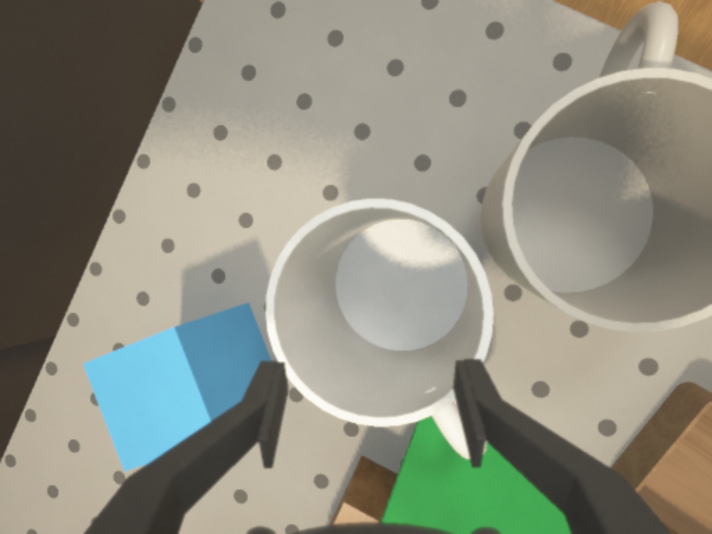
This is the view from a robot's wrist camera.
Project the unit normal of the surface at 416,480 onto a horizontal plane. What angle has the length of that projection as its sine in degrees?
47°

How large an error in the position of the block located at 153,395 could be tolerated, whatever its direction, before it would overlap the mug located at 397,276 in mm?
50 mm

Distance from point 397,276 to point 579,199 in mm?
102 mm

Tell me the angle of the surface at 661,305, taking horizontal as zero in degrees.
90°

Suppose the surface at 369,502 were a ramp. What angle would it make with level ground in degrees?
90°

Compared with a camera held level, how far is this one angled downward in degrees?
79°

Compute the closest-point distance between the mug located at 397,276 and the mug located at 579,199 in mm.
12 mm

